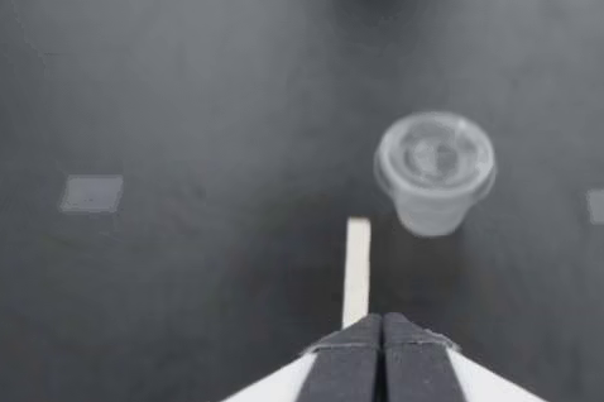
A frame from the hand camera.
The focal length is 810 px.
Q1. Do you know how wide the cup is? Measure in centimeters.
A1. roughly 4.3 cm

